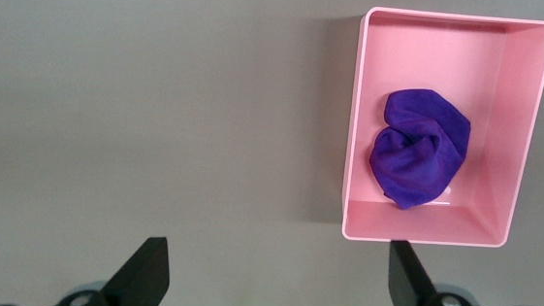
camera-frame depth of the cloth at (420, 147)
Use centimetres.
Around 55.4 centimetres.
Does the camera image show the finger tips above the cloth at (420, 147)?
No.
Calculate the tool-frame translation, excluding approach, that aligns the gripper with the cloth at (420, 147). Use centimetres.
Right by 18.1 centimetres, then down by 3.8 centimetres.
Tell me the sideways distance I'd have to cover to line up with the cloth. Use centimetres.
Right by 18.1 centimetres.
